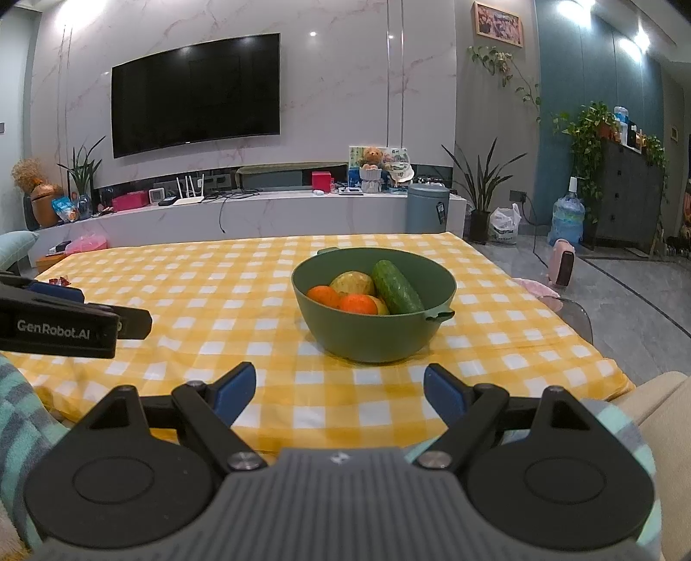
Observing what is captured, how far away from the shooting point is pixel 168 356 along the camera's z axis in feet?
1.158

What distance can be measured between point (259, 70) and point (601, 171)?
2.699 m

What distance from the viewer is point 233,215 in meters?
1.867

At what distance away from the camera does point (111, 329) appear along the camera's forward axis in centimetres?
11.0

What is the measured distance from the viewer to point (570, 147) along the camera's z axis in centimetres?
202.5

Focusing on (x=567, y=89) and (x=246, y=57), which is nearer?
(x=246, y=57)

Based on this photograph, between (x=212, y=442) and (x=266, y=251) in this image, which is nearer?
(x=212, y=442)

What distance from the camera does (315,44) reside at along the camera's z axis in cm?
165.3

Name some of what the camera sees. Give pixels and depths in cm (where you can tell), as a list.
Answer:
- bowl [374, 328]: 30.8 cm
- cucumber [395, 287]: 37.7 cm
- striped cloth [22, 414]

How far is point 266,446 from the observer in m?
0.269

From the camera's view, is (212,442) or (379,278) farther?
(379,278)

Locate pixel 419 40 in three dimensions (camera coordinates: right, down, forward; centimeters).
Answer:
(54.3, -173.0, 168.1)

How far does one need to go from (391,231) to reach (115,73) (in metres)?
2.304

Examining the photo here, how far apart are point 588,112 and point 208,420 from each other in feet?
10.168

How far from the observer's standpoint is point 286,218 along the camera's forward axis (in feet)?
6.288

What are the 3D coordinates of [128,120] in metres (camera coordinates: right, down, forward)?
(-1.475, -1.192, 1.645)

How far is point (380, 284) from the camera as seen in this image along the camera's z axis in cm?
40.9

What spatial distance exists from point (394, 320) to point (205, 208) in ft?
6.051
